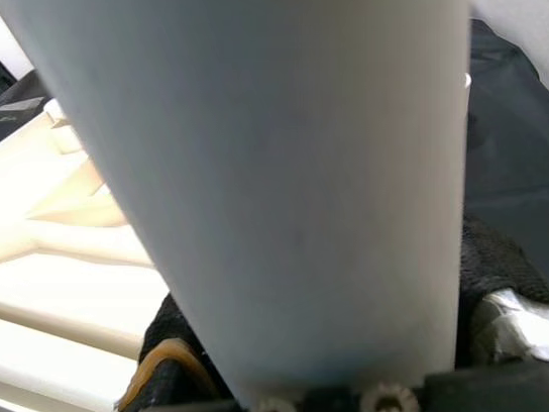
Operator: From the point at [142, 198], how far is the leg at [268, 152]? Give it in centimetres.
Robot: 1.9 cm
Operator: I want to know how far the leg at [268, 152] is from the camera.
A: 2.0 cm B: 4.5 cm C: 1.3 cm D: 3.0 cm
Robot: B: 4.5 cm
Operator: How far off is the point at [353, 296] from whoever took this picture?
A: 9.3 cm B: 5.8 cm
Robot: B: 5.8 cm
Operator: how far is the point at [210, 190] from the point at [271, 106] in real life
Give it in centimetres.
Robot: 1.3 cm
